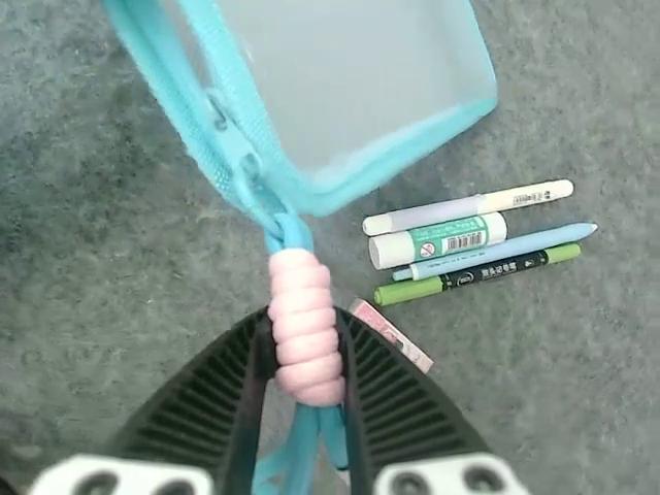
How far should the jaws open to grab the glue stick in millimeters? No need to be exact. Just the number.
19

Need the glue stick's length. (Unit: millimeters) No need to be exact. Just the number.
85

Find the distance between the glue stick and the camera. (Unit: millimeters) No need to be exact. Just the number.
272

